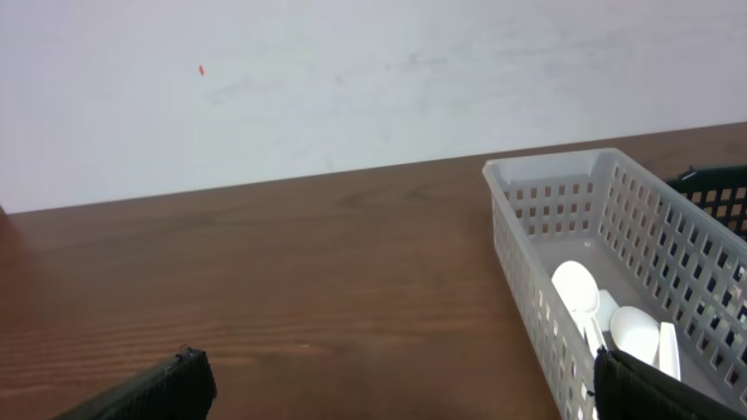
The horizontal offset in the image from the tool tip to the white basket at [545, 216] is 14.4 centimeters right.
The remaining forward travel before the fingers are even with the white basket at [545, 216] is 29.5 centimeters.
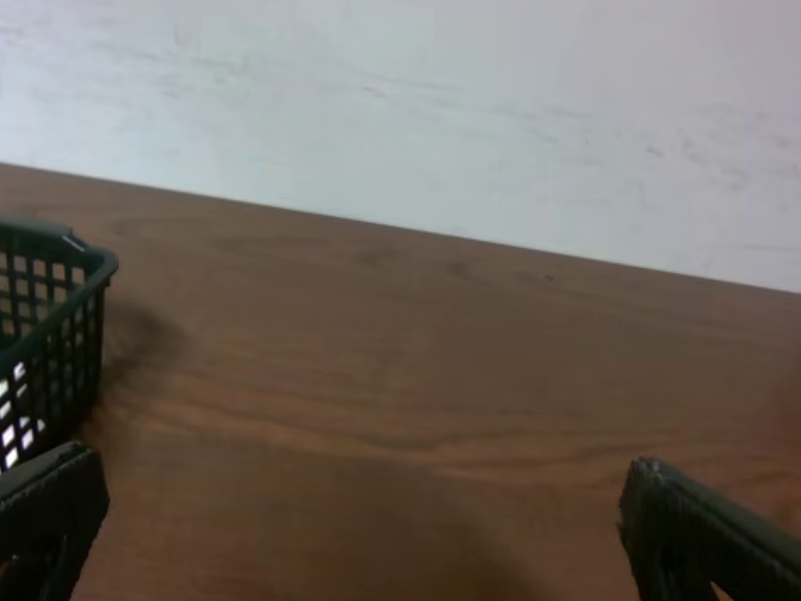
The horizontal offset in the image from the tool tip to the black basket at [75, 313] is 14.1 centimeters left.
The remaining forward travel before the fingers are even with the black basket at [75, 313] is 17.0 centimeters.
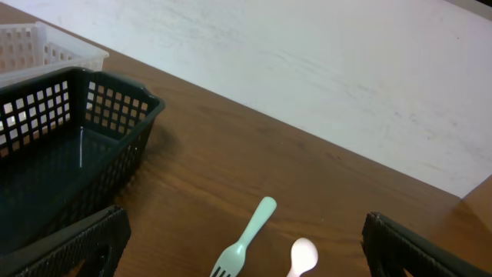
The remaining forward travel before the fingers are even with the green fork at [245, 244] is 14.3 centimeters.
